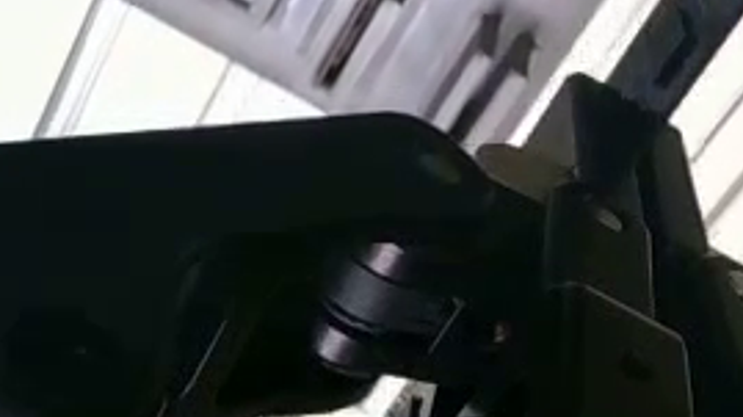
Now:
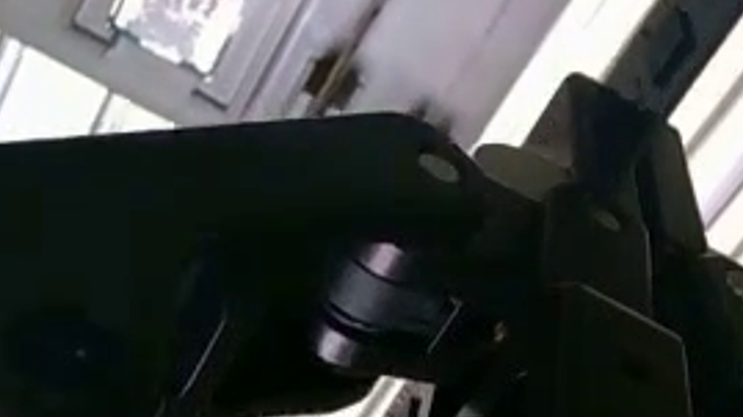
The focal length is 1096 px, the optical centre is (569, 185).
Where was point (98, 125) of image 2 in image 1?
[87, 37]
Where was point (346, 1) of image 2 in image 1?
out of view
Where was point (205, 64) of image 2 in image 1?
out of view
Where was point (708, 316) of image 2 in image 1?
on the gripper
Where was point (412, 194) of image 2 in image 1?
on the gripper
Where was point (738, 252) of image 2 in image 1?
out of view
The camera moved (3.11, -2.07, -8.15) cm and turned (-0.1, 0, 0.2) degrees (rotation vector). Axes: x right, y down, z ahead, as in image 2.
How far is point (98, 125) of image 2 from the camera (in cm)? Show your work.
Match in image 1: (87, 37)
Lens distortion: small
With the camera's turn undone = (87, 37) rotated by (0.1, 0, -0.2) degrees = (86, 37)
Disparity in y = 37 - 125 = -88 px
Pixels from centre = 37 - 185 = -148 px
Depth = (focal length * move down - pixels from centre * move ahead) / disparity = (1096 * (-2.07) - (-148) * (-8.15)) / (-88) = (-2268.72 - 1206.2) / (-88) = -3474.92 / (-88) = 39.5 cm
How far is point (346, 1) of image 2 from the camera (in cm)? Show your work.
Match in image 1: out of view, so can't triangulate
Depth by eye ≈ 35.1 cm
